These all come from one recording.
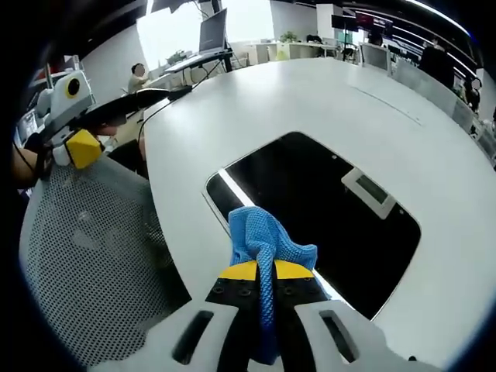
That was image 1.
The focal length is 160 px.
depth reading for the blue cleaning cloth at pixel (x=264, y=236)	11.6 centimetres
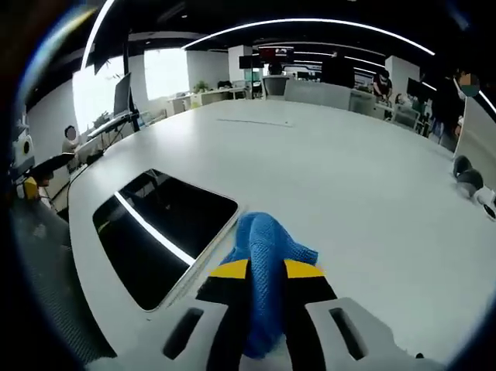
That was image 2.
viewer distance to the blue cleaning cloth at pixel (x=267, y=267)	9.5 centimetres
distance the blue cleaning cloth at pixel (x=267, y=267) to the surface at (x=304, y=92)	112.8 centimetres
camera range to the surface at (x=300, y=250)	11.5 centimetres
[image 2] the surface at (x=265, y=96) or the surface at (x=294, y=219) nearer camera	the surface at (x=294, y=219)
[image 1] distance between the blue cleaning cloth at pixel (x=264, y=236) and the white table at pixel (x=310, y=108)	27.5 centimetres
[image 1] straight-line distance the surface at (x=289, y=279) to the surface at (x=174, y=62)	287.5 centimetres
